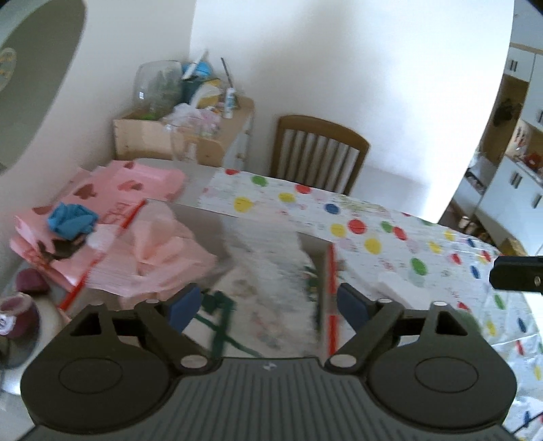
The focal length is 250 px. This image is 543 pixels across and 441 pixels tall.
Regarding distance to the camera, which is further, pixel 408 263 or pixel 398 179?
pixel 398 179

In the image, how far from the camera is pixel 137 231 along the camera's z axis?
24.9 cm

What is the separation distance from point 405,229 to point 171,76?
79.9 centimetres

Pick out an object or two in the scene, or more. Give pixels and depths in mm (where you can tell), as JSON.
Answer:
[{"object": "pink mesh pouf", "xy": [160, 251]}, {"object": "pink heart-print bag", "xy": [136, 183], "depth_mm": 491}, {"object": "dotted tablecloth", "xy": [373, 237], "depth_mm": 527}, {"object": "blue cloth", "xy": [71, 221], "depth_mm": 350}, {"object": "wooden chair", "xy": [319, 156], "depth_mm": 1193}]

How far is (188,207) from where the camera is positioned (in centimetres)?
33.4

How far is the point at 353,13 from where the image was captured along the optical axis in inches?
30.26

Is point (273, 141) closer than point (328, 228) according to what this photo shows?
No

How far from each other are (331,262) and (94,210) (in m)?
0.446

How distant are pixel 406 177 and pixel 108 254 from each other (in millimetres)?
1408

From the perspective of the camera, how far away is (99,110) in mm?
510

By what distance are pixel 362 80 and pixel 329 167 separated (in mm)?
462

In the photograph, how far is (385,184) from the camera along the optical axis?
129.3 cm

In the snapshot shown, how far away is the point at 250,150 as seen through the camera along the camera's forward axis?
124.1cm

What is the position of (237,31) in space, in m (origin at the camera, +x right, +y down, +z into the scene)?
(-0.139, -0.848, 0.873)

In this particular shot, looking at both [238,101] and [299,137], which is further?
[299,137]

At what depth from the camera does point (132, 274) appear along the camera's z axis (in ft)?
0.730

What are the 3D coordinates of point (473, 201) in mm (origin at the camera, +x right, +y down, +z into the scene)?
(2233, -253, 2118)

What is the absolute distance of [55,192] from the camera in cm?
42.5
